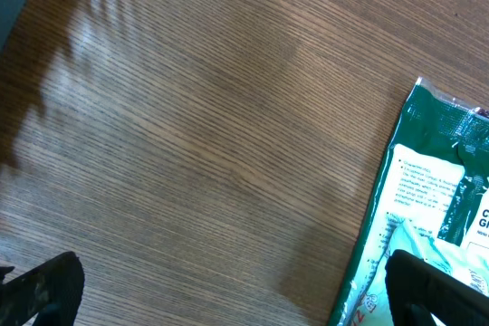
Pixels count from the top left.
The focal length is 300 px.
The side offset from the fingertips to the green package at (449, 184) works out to 15 cm right.
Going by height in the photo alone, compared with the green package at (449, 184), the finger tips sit lower.
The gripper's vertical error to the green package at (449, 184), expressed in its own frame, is 3 cm down.
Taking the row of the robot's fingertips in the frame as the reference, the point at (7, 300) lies below it.
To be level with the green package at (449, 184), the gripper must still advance 11 cm.
